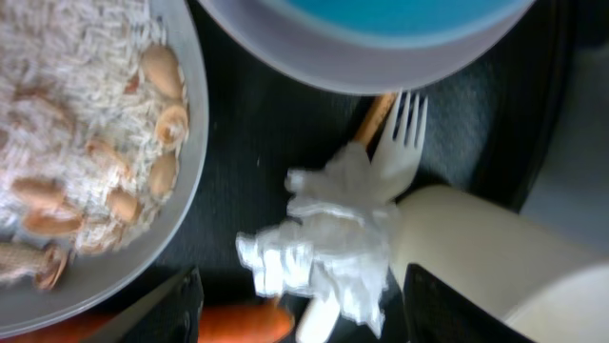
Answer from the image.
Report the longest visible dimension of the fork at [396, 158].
5.5 centimetres.

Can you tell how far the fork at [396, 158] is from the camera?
14.6 centimetres.

